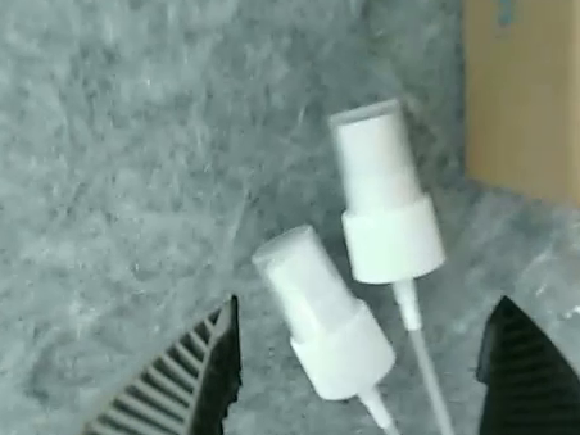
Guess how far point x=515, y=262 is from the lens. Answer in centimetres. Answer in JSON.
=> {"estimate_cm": 15.1}
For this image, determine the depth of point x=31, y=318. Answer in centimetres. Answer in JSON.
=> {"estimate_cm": 15.1}
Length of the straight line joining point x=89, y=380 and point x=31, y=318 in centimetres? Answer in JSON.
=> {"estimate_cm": 2.2}
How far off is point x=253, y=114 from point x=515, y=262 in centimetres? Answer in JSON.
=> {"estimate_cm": 7.8}
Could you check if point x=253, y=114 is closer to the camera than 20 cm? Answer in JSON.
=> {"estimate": true}
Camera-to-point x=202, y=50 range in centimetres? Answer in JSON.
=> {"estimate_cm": 14.0}
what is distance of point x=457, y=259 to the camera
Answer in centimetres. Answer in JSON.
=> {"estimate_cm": 15.1}
